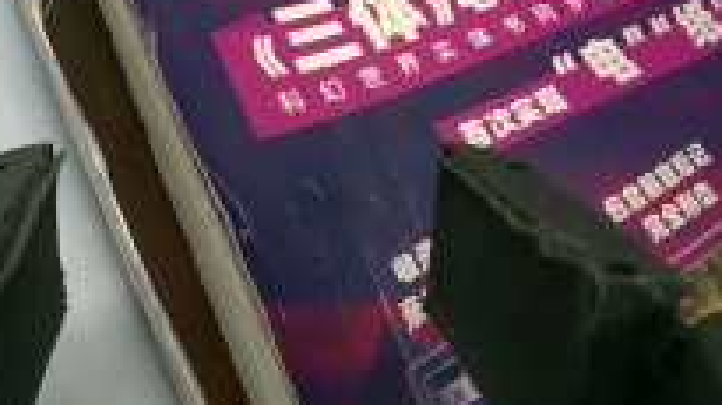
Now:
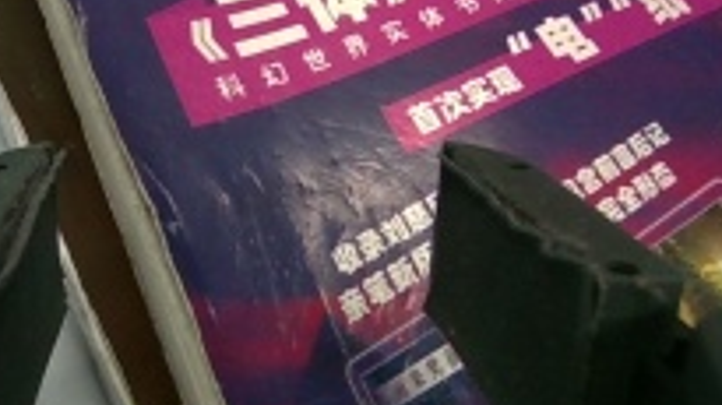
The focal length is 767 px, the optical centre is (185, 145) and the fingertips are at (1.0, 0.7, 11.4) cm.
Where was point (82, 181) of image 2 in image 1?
[148, 188]
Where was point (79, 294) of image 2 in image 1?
[150, 296]
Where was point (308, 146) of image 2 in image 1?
[366, 160]
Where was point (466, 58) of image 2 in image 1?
[514, 77]
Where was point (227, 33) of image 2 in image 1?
[287, 50]
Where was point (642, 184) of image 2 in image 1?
[686, 202]
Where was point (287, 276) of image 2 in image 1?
[350, 283]
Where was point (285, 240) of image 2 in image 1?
[347, 250]
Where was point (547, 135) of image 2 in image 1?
[593, 153]
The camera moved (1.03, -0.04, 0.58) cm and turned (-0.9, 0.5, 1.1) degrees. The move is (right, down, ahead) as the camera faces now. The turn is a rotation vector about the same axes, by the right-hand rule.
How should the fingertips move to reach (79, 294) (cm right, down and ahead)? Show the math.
Match in image 1: (150, 296)
Lens distortion: small
Corrected for the turn = (150, 296) rotated by (0.9, -0.5, -1.1) degrees = (146, 284)
Parallax in x = 146 - 79 = 67 px
Pixels from centre = 146 - 185 = -39 px
Depth = (focal length × move right - pixels from centre × move ahead) / parallax = (767 × 1.03 - (-39) × 0.58) / 67 = (790.01 - (-22.62)) / 67 = 812.63 / 67 = 12.1 cm
Right of the camera = (x - centre x) × depth / focal length = (79 - 185) × 12.1 / 767 = -1.7 cm
Down from the camera = (y - centre y) × depth / focal length = (294 - 145) × 12.1 / 767 = 2.4 cm
Offset = (right, down, depth) - fingertips = (-1.7, 2.4, 12.1) - (1.0, 0.7, 11.4) = (-2.7, 1.7, 0.7) cm
Between the fingers? maybe
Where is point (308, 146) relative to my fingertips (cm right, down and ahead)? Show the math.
Match in image 1: (366, 160)
Lens distortion: small
Corrected for the turn = (366, 160) rotated by (0.9, -0.5, -1.1) degrees = (359, 145)
Parallax in x = 359 - 308 = 51 px
Pixels from centre = 359 - 185 = 174 px
Depth = (focal length × move right - pixels from centre × move ahead) / parallax = (767 × 1.03 - 174 × 0.58) / 51 = (790.01 - 100.92) / 51 = 689.09 / 51 = 13.5 cm
Right of the camera = (x - centre x) × depth / focal length = (308 - 185) × 13.5 / 767 = 2.2 cm
Down from the camera = (y - centre y) × depth / focal length = (146 - 145) × 13.5 / 767 = 0.0 cm
Offset = (right, down, depth) - fingertips = (2.2, 0.0, 13.5) - (1.0, 0.7, 11.4) = (1.2, -0.7, 2.1) cm
Between the fingers? no
